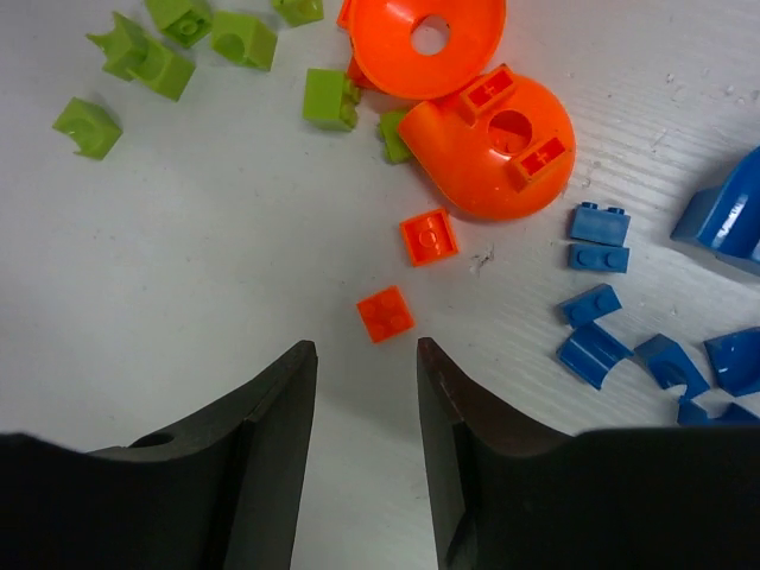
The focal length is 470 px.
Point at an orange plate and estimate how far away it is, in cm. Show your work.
Position in the image: (381, 26)
Opposite edges: (354, 49), (494, 49)
Span in pixels = 494 - 354 = 140 px
True span ~ 4.3 cm
Depth = focal length * true span / span in pixels = 470 * 4.3 / 140 = 14.4 cm
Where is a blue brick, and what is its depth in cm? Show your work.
Position in the image: (600, 226)
Opposite edges: (573, 218), (627, 229)
Span in pixels = sqrt((627 - 573)**2 + (229 - 218)**2) = 55 px
True span ~ 1.6 cm
Depth = focal length * true span / span in pixels = 470 * 1.6 / 55 = 13.7 cm
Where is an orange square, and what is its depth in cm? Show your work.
Position in the image: (386, 317)
Opposite edges: (365, 324), (406, 305)
Span in pixels = sqrt((406 - 365)**2 + (324 - 305)**2) = 45 px
True span ~ 1.6 cm
Depth = focal length * true span / span in pixels = 470 * 1.6 / 45 = 16.7 cm
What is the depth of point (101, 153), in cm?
19.1
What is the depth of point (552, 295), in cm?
15.5
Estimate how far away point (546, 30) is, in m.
0.15
